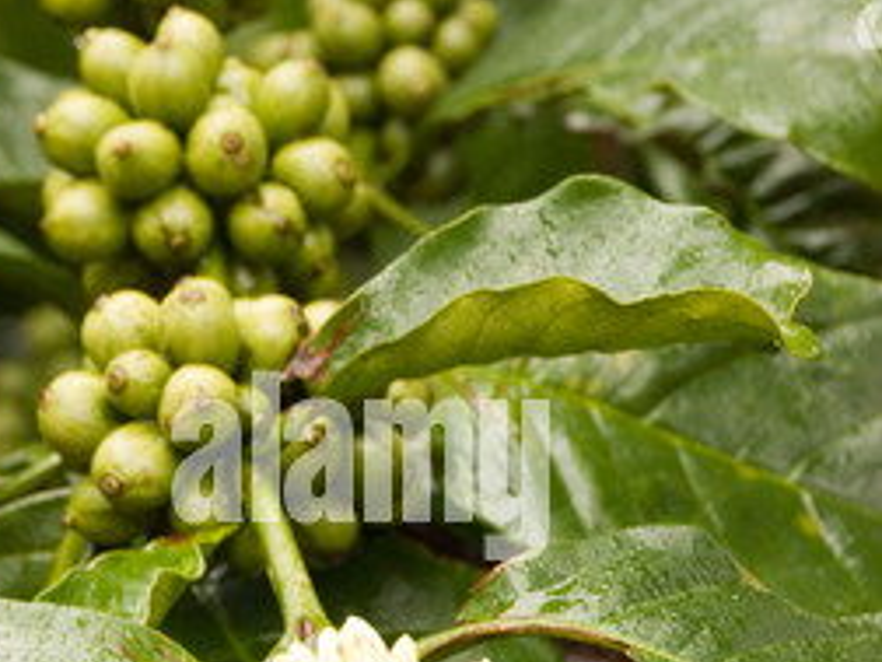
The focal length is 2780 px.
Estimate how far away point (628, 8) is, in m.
0.420
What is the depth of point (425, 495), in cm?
36.2
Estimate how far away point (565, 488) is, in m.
0.358
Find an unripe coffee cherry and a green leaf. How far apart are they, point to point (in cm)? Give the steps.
Unripe coffee cherry: at (75, 418), depth ≈ 35.5 cm
Green leaf: at (561, 288), depth ≈ 32.5 cm
Gap in the image plane ≈ 6.2 cm
Depth gap = 35.5 - 32.5 = 3.0 cm
Total distance = √(gap in the image plane² + depth gap²) = √(6.2² + 3.0²) = 6.9 cm
